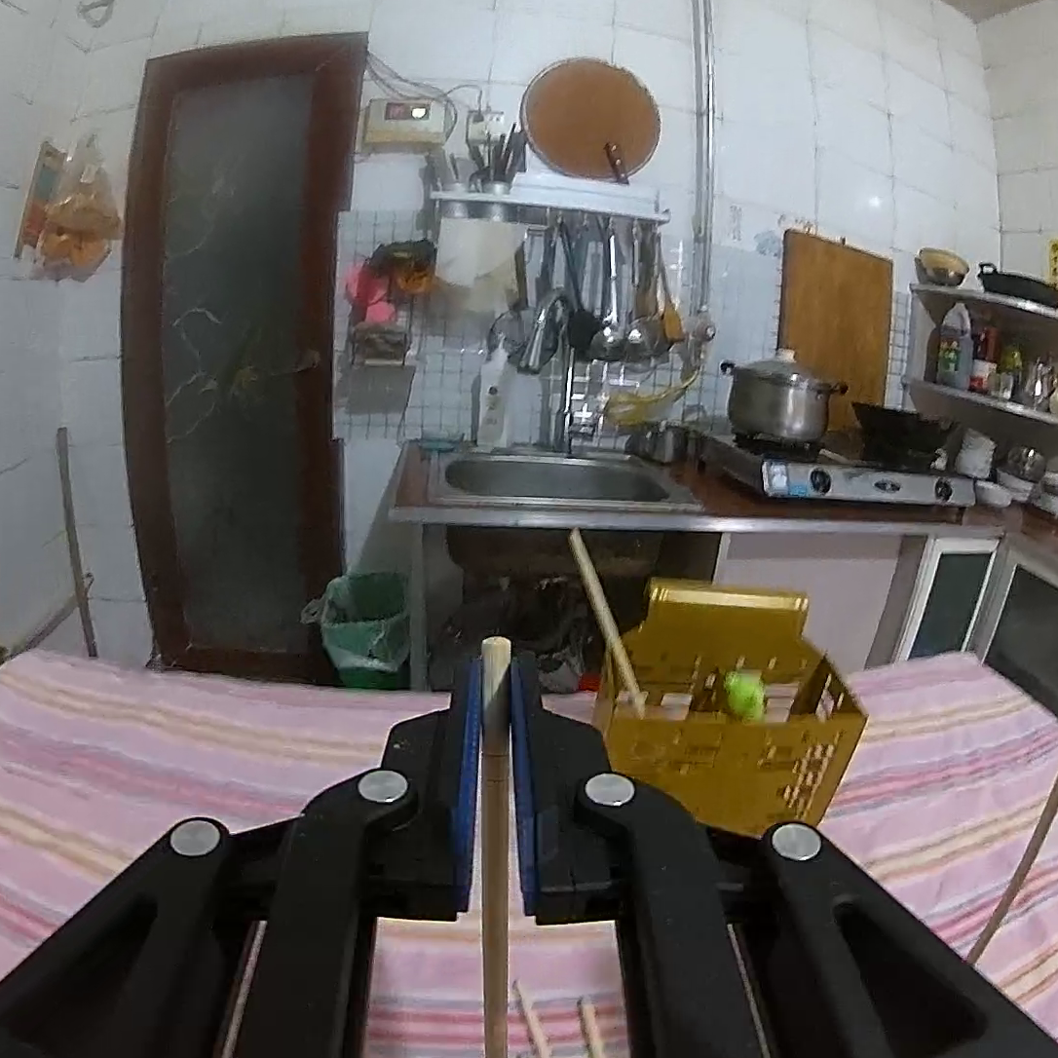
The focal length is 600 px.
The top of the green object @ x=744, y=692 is 0.143 m above the table.
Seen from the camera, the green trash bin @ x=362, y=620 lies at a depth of 1.500 m.
